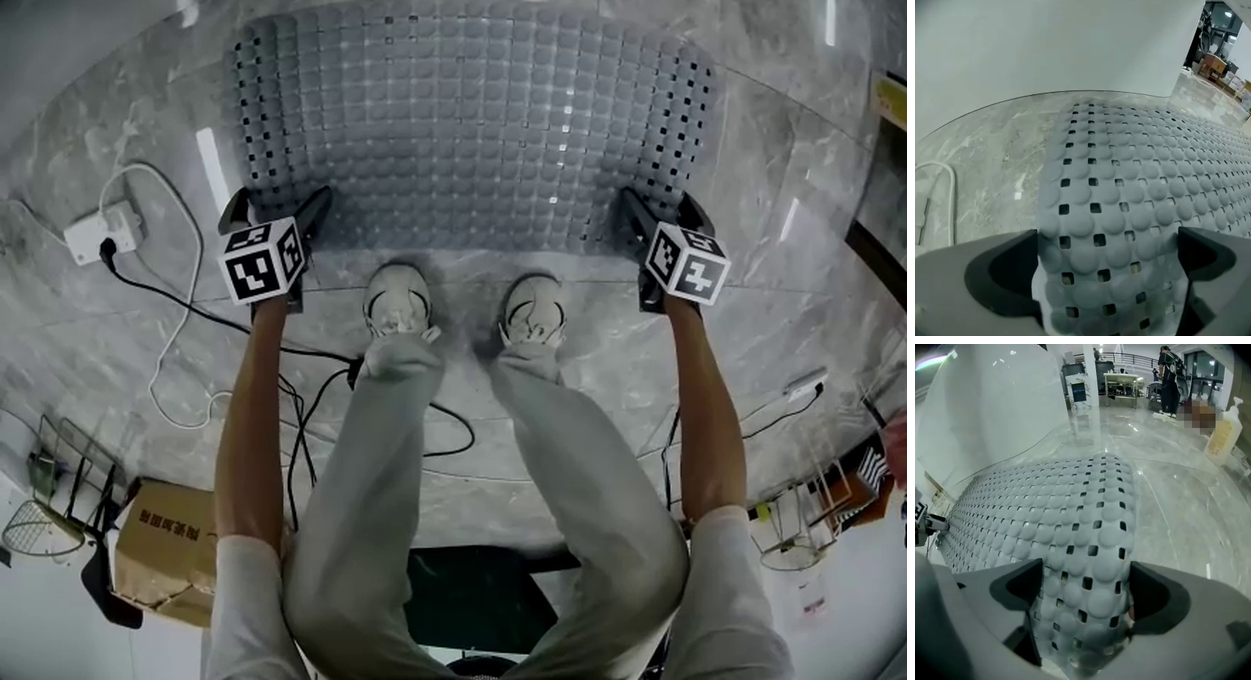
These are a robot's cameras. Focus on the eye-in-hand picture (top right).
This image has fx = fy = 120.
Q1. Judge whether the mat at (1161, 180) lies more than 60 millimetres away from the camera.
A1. Yes.

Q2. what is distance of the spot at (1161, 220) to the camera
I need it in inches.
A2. The distance from the camera to the spot at (1161, 220) is 3.3 inches.

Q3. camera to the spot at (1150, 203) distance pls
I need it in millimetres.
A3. The spot at (1150, 203) sits 97 millimetres from the camera.

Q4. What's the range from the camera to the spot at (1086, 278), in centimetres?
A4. From where the picture was taken, the spot at (1086, 278) is about 8.0 centimetres away.

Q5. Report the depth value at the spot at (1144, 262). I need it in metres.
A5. The camera is separated from the spot at (1144, 262) by 0.074 metres.

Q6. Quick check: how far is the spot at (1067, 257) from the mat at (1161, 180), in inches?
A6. The distance separating the spot at (1067, 257) and the mat at (1161, 180) is roughly 5.0 inches.

